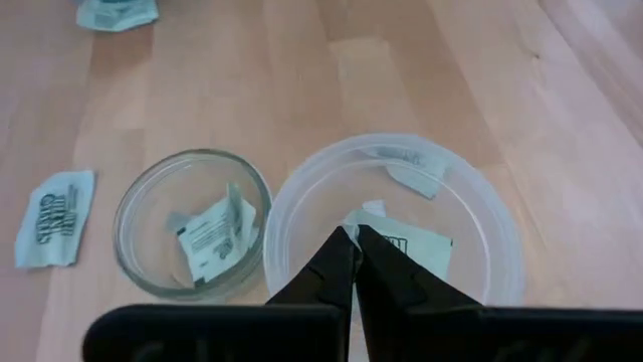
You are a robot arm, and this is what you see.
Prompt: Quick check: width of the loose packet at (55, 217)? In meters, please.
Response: 0.035 m.

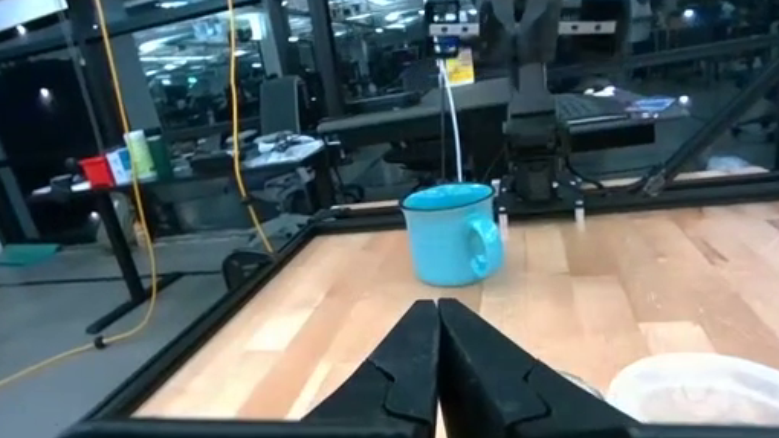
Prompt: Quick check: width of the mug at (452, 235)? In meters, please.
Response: 0.100 m.

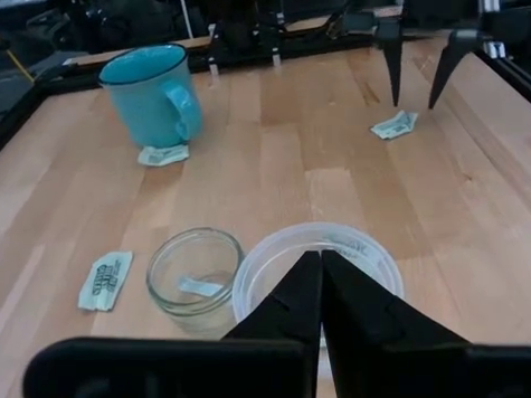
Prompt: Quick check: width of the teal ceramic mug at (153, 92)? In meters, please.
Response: 0.091 m.

